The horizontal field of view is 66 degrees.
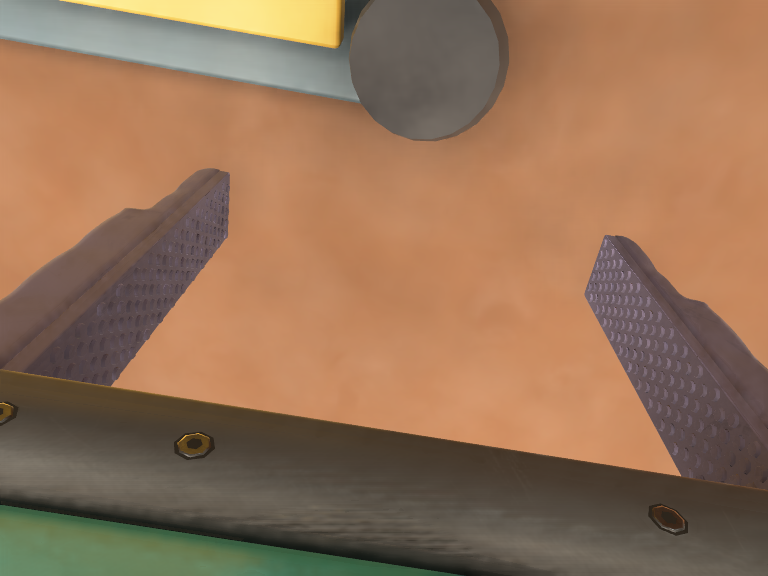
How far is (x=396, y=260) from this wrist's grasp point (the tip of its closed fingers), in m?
0.045

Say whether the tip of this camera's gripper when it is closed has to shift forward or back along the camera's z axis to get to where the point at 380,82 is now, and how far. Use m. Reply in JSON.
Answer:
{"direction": "back", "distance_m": 0.031}

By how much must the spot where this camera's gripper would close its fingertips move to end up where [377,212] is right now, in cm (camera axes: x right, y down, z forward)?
(-1.3, -1.3, 3.7)

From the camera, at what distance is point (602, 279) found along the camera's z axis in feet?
0.645

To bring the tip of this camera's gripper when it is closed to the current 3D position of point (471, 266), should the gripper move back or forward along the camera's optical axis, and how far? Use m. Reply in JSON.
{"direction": "forward", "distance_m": 0.041}

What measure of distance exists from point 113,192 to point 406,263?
130 mm

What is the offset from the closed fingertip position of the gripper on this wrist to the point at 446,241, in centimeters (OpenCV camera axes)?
(1.6, -0.1, 3.8)

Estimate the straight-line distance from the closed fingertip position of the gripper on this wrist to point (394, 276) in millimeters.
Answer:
49

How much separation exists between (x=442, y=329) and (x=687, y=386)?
13.3 centimetres

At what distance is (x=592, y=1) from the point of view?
20.4 cm

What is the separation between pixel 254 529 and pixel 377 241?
192mm

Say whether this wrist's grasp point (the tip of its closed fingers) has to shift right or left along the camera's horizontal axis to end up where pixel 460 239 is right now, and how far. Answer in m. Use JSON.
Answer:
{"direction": "right", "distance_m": 0.021}

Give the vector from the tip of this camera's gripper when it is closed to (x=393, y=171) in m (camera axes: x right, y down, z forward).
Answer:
(-0.006, -0.028, 0.029)

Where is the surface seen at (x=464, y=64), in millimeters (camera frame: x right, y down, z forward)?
(23, -64, 171)

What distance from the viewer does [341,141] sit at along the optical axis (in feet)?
0.769

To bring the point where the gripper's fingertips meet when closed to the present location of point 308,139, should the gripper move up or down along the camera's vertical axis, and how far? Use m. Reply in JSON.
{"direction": "up", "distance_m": 0.041}

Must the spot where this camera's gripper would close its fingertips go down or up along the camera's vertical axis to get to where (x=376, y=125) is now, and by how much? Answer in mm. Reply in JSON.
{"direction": "up", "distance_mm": 45}

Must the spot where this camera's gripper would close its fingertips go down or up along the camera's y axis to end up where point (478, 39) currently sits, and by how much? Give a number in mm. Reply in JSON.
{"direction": "up", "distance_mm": 52}

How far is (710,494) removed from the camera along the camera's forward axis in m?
0.078

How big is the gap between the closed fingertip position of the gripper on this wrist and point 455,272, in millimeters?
49
